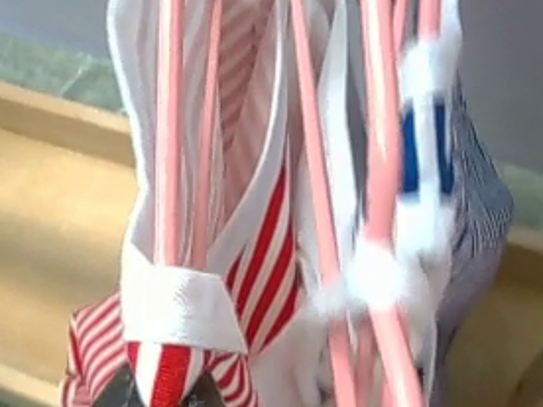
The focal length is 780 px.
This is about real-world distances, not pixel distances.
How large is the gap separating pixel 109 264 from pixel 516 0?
0.34 m

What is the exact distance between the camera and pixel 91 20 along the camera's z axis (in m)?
0.70

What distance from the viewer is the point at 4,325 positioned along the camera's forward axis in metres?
0.56

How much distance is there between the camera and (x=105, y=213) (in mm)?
621

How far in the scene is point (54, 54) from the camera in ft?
2.38

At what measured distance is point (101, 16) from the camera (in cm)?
68.9

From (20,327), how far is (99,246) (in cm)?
8.9

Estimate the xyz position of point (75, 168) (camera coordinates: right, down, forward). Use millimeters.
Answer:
(-165, -30, 646)

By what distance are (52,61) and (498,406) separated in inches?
19.18

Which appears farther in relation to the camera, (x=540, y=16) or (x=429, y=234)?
(x=540, y=16)

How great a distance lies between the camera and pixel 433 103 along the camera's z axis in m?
0.19

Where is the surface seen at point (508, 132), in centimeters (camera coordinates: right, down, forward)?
(18.4, -5.4, 63.7)

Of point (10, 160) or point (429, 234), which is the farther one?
point (10, 160)

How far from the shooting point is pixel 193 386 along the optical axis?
123 mm

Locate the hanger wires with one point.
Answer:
(174, 54)

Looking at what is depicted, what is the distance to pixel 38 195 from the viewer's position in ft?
2.07

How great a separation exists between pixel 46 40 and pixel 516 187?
44.4 cm
